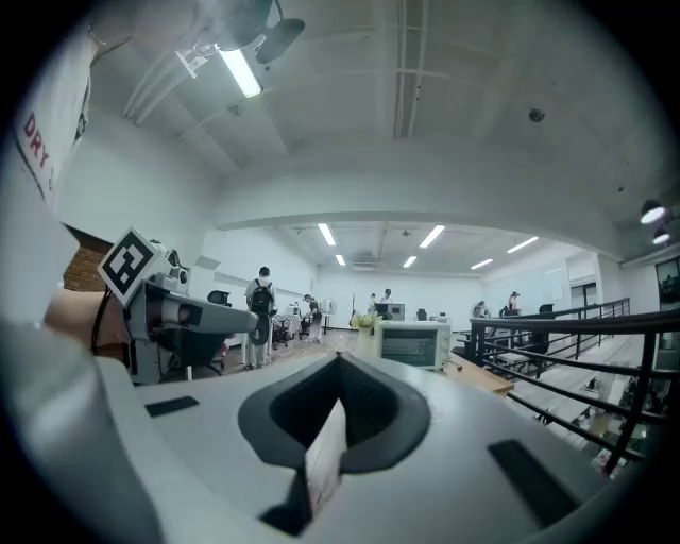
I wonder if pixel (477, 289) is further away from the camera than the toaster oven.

yes

